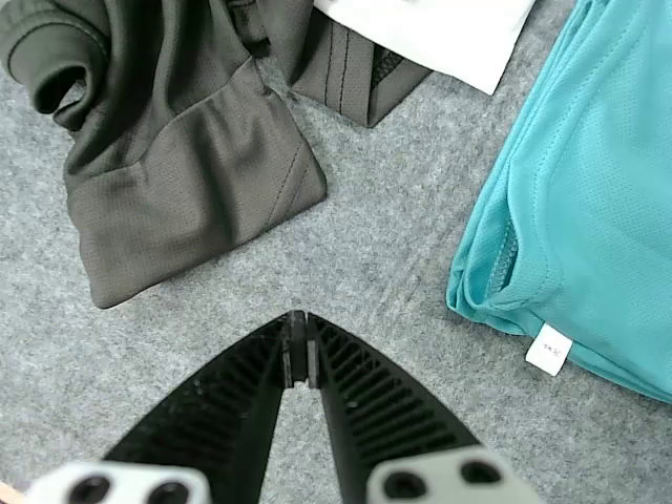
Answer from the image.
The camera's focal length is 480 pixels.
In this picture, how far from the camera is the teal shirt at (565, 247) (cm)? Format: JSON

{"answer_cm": 17.8}

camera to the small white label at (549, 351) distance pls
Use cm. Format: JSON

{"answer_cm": 18.6}

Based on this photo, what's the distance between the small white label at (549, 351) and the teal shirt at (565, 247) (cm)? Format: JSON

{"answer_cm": 4.1}

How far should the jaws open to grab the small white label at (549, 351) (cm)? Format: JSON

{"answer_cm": 1.4}

